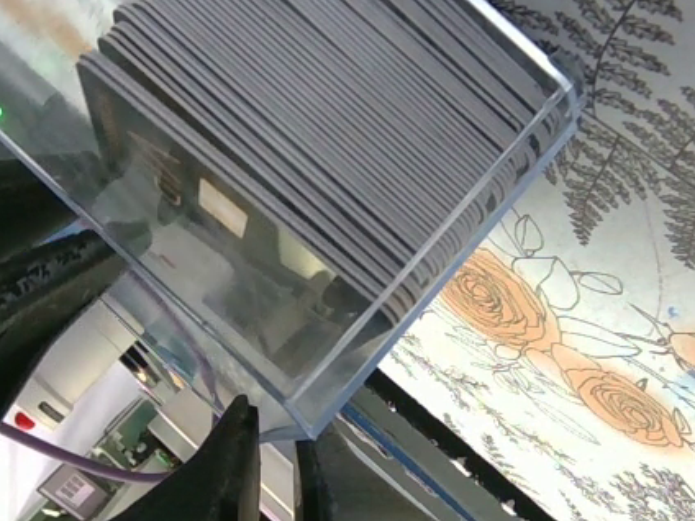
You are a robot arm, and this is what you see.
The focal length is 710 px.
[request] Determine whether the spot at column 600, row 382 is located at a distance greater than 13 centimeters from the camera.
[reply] yes
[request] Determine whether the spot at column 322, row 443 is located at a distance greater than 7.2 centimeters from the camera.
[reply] yes
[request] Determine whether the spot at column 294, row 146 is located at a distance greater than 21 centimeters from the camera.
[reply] no
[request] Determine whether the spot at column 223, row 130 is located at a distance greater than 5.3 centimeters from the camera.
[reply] yes
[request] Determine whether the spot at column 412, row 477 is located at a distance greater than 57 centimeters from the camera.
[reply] no
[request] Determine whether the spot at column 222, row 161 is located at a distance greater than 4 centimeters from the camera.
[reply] yes
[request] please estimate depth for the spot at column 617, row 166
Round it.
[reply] approx. 11 centimeters
